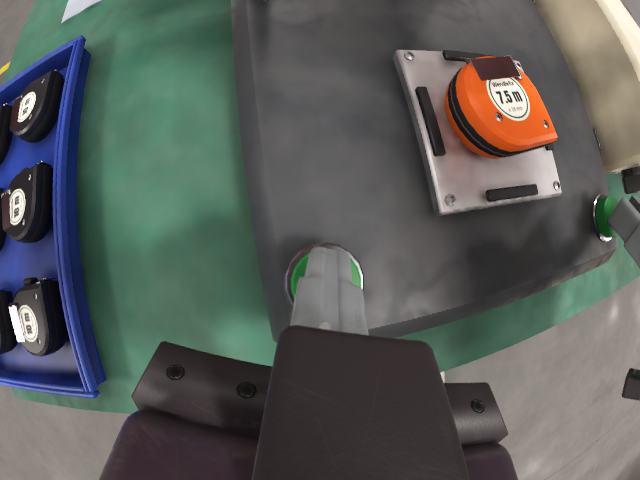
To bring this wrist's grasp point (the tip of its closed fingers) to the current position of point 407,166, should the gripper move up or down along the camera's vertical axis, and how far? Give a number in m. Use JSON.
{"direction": "up", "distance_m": 0.065}

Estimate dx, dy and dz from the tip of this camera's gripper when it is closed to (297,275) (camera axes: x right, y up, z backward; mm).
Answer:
(-16, -3, -6)

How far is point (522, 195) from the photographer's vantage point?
0.17 metres

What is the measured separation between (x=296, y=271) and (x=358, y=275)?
35mm

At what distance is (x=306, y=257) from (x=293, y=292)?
21mm

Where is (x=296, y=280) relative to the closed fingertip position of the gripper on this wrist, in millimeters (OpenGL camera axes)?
(-16, -6, -5)

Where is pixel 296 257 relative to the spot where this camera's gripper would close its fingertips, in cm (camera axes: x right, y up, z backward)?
(-1.7, 0.6, -1.7)

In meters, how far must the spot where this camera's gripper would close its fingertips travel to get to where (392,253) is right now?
0.05

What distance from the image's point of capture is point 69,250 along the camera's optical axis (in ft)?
0.68

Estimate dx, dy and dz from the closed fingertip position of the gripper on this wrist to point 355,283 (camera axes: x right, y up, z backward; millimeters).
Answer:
(17, -8, -7)

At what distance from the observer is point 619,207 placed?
0.16 meters

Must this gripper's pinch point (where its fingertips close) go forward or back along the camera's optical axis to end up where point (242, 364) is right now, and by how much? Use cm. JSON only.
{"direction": "back", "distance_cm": 9.0}

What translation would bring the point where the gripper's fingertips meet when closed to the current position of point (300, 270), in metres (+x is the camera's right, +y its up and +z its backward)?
(-0.014, 0.000, -0.006)

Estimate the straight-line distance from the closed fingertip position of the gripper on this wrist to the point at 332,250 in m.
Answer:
0.01

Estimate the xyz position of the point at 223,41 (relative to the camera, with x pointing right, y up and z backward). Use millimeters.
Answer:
(-98, 201, -244)

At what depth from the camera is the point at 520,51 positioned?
0.659 feet

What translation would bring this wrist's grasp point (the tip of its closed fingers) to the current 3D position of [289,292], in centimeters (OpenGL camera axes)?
(-2.1, -1.5, -1.5)

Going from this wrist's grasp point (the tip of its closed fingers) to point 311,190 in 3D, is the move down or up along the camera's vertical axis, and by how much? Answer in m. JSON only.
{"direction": "up", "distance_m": 0.047}

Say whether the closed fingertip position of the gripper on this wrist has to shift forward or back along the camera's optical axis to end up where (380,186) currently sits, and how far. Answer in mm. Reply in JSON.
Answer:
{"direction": "forward", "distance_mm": 27}
